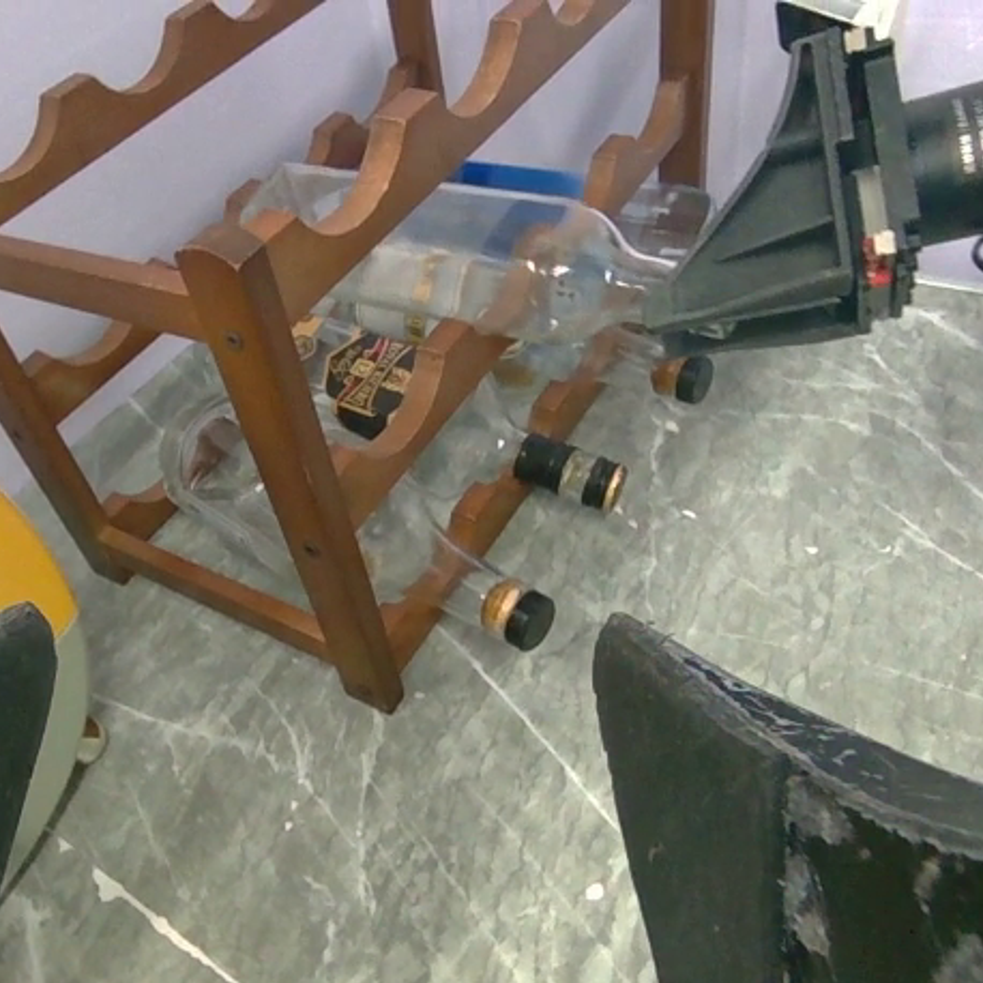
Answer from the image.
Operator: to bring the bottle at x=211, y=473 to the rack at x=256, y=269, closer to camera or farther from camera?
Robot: closer
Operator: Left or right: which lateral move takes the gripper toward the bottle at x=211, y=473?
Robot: left
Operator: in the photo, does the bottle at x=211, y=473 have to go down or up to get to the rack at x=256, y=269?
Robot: up
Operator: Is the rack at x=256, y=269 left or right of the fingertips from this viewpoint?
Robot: left
